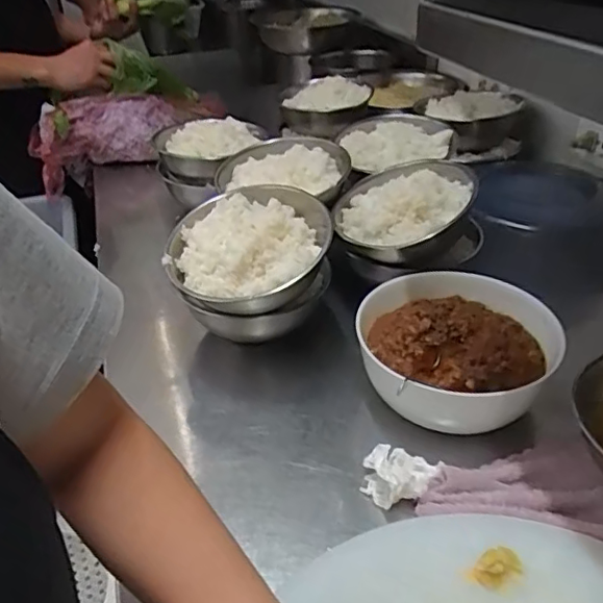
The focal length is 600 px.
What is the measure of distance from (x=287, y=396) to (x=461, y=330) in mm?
185

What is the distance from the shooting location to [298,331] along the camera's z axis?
671 mm

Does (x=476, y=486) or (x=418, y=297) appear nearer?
(x=476, y=486)

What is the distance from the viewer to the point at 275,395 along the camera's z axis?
60.9cm

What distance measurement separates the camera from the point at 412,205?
0.662m

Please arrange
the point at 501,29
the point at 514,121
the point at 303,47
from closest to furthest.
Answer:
the point at 501,29, the point at 514,121, the point at 303,47

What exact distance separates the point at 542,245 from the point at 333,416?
357 mm

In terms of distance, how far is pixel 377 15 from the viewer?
1.607m

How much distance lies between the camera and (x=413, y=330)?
23.49 inches

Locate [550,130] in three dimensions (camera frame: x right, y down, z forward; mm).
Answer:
(359, -246, 861)

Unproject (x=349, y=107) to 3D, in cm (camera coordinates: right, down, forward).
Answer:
(7.9, -32.0, 98.9)

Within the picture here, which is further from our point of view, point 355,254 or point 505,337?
point 355,254

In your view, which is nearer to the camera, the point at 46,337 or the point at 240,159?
the point at 46,337

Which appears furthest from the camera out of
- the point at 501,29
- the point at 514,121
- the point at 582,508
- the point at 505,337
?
the point at 514,121

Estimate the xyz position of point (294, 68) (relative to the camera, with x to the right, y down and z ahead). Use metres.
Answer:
(-0.018, -0.579, 1.487)

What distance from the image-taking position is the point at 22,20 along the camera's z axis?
4.341 ft

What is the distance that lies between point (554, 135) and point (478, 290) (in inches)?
14.89

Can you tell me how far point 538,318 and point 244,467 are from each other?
1.026 feet

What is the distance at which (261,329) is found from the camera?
632 millimetres

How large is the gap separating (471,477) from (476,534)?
2.00 inches

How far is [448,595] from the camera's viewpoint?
0.401 m

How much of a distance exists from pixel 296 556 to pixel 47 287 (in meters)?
0.284

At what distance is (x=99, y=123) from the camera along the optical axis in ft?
3.676
